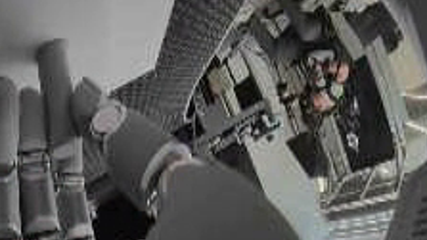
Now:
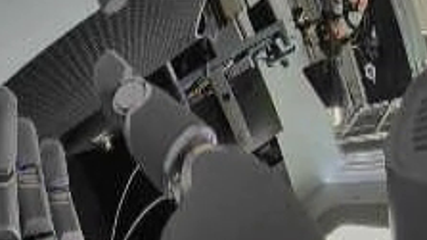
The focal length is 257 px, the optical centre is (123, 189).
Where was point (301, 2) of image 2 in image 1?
[285, 78]
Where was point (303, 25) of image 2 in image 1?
[287, 100]
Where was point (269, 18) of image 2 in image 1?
[255, 95]
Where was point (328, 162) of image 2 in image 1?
[313, 231]
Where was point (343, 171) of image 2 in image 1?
[328, 239]
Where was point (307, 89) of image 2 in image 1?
[291, 161]
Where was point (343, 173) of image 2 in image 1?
out of view
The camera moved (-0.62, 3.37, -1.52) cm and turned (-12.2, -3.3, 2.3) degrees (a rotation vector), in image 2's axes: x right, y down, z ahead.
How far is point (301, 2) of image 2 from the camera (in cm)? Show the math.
Same point in image 1: (285, 78)
Lens distortion: too large to triangulate
Estimated depth ~ 184.7 cm
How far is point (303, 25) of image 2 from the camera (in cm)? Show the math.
Same point in image 1: (287, 100)
Lens distortion: too large to triangulate
Estimated depth ~ 189.7 cm
